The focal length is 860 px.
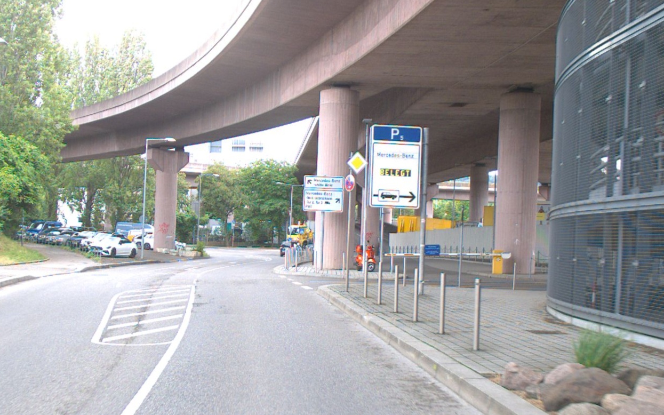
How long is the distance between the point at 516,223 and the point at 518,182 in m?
1.99

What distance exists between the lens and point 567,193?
56.6ft

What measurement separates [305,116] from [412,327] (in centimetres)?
4355

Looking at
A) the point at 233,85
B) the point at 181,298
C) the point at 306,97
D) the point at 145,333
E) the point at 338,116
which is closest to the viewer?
the point at 145,333

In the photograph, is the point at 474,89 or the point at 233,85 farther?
the point at 233,85

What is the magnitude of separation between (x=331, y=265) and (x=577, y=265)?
27.1 meters

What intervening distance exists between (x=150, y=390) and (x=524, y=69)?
33652 mm

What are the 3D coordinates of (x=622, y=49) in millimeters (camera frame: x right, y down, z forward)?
(4803, -2484, 14745)

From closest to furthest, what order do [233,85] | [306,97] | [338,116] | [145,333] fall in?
[145,333] → [338,116] → [306,97] → [233,85]

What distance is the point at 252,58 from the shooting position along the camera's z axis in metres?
50.6

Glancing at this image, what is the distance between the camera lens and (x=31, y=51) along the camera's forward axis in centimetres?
5369

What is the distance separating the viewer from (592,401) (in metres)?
7.29

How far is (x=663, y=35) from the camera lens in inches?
561

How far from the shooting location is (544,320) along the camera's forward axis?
16.3m

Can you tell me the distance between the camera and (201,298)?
22017mm

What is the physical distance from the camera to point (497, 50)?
35.6 m

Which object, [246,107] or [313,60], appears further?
[246,107]

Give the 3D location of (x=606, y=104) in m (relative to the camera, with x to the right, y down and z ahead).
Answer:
(4.64, -1.65, 15.00)

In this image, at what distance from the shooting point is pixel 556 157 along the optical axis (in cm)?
1873

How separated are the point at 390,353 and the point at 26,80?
151ft

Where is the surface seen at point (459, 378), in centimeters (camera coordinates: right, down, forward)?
(137, 176, 933)

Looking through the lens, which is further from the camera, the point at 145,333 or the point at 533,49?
the point at 533,49

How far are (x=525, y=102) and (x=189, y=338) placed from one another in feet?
109
